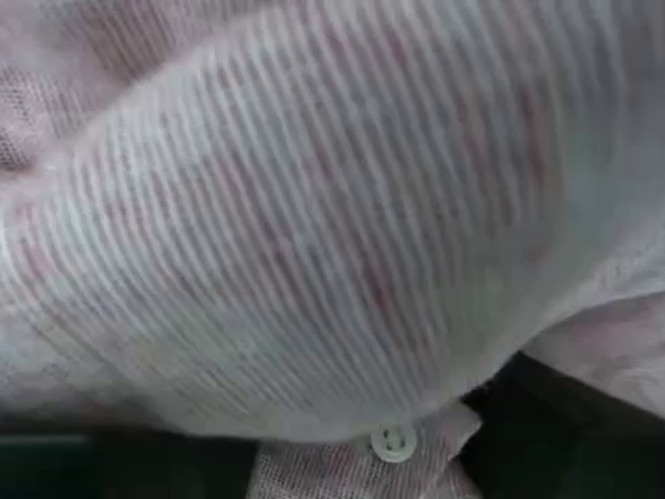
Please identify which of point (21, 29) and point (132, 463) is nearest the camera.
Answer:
point (132, 463)
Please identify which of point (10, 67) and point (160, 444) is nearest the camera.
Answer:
point (160, 444)
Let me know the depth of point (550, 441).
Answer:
roughly 6.4 cm
